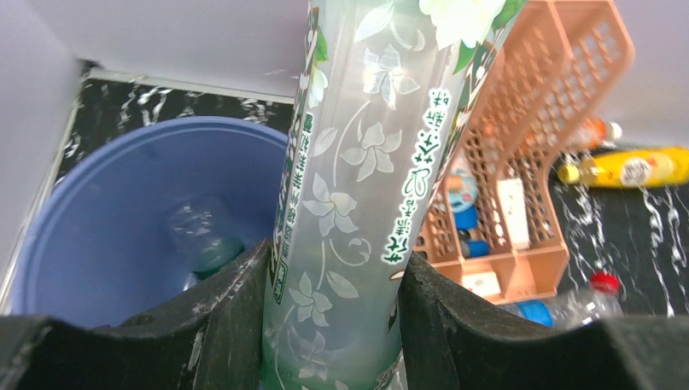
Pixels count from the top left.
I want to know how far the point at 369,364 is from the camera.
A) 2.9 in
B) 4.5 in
B

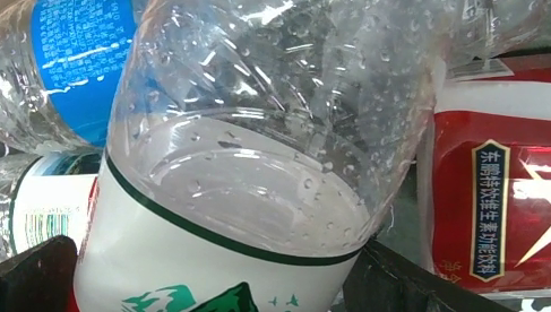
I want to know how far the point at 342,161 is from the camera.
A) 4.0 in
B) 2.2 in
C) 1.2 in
A

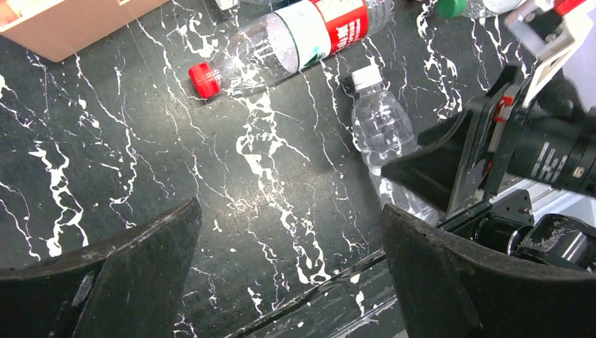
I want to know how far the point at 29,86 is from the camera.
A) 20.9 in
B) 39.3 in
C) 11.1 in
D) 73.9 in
C

